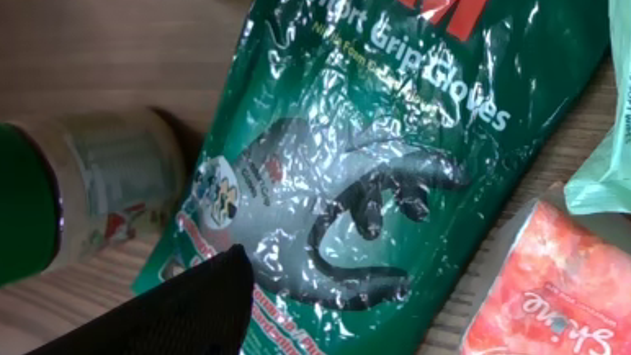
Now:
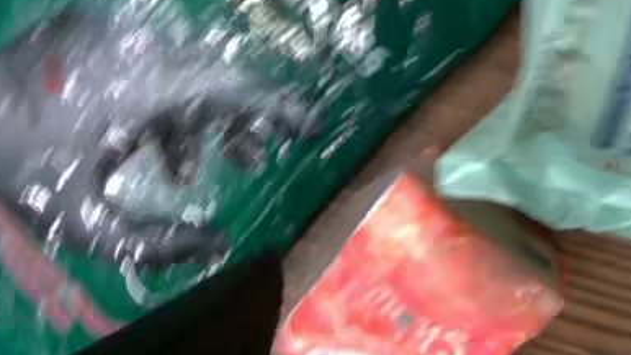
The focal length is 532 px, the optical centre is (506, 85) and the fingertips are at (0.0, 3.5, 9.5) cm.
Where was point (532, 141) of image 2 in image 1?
out of view
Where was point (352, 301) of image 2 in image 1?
[514, 312]
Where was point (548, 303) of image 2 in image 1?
out of view
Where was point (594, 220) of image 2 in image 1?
out of view
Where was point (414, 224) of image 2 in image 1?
[554, 241]
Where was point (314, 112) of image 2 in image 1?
[463, 166]
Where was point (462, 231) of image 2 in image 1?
[593, 242]
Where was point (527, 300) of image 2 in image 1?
out of view
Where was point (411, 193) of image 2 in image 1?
[547, 216]
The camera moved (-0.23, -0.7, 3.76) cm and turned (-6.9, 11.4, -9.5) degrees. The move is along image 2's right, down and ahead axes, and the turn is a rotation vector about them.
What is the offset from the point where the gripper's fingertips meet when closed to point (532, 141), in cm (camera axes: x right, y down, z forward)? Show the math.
In image 1: out of view, so can't triangulate
Depth: about 11.9 cm
Right of the camera = (x - centre x) * depth / focal length = (532 - 506) * 11.9 / 532 = 0.6 cm
Down from the camera = (y - centre y) * depth / focal length = (141 - 85) * 11.9 / 532 = 1.3 cm
Offset = (right, down, depth) - fingertips = (0.6, 1.3, 11.9) - (0.0, 3.5, 9.5) = (0.6, -2.2, 2.4) cm
Is that point where the fingertips would close? no
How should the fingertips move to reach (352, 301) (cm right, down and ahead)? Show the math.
In image 1: (514, 312)
Lens distortion: small
Corrected for the turn = (514, 312) rotated by (6.9, -11.4, 9.5) degrees = (377, 234)
Disparity in y = 234 - 301 = -67 px
Pixels from centre = 234 - 85 = 149 px
Depth = (focal length * move down - pixels from centre * move ahead) / disparity = (532 * (-0.7) - 149 * 3.76) / (-67) = (-372.4 - 560.24) / (-67) = -932.64 / (-67) = 13.9 cm
Right of the camera = (x - centre x) * depth / focal length = (352 - 506) * 13.9 / 532 = -4.0 cm
Down from the camera = (y - centre y) * depth / focal length = (301 - 85) * 13.9 / 532 = 5.6 cm
Offset = (right, down, depth) - fingertips = (-4.0, 5.6, 13.9) - (0.0, 3.5, 9.5) = (-4.0, 2.1, 4.4) cm
Is that point where the fingertips would close? no
